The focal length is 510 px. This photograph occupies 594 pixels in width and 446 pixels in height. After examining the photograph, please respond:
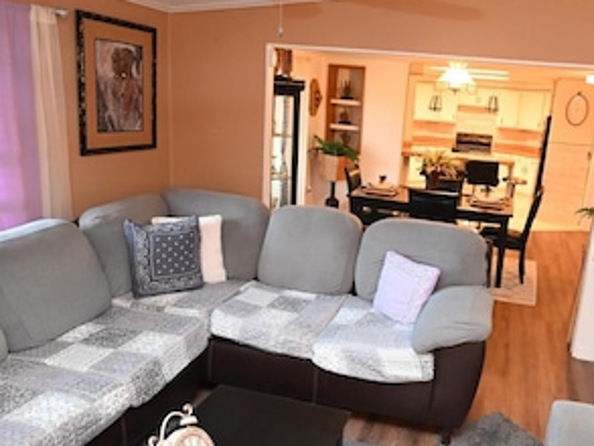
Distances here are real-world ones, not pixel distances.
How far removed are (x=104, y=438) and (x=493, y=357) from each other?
2426 mm

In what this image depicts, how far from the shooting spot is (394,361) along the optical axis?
2476 mm

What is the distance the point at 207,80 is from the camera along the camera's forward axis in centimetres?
429

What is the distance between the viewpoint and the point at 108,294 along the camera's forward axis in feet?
10.1

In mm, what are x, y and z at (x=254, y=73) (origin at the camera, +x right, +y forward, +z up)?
(-286, 4138, 1163)

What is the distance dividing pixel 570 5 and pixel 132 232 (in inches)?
123

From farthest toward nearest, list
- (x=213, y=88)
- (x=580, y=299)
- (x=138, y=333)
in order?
1. (x=213, y=88)
2. (x=580, y=299)
3. (x=138, y=333)

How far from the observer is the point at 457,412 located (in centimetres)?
243

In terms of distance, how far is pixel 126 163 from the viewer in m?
4.03

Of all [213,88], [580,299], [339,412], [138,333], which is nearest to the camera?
[339,412]

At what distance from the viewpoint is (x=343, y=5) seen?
12.4 ft

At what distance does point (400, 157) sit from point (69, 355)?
5.31 metres

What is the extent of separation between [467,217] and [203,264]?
247cm

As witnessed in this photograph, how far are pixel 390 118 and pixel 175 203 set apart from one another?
157 inches

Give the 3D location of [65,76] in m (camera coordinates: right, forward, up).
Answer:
(-1.36, 3.46, 0.90)

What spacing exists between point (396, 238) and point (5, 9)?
7.91ft

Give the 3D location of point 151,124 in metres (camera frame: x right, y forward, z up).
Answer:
(-1.07, 4.23, 0.76)

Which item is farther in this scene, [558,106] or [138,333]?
[558,106]

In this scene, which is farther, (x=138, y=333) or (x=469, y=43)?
(x=469, y=43)

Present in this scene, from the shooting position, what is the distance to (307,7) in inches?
153

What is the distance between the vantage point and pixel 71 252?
2951mm

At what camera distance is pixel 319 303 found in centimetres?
318

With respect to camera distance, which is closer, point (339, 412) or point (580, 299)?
point (339, 412)
